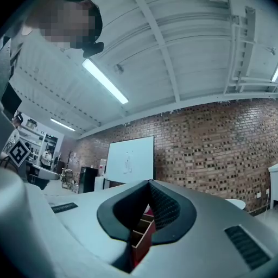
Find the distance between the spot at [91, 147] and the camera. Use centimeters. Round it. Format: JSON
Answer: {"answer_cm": 340}
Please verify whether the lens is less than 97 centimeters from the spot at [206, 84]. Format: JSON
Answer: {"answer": false}
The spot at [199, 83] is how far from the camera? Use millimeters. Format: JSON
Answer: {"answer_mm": 1536}
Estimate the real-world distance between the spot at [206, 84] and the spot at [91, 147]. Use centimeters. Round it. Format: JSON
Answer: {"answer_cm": 468}
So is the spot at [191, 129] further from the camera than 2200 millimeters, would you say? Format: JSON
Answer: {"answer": false}
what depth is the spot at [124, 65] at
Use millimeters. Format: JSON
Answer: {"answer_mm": 1454}
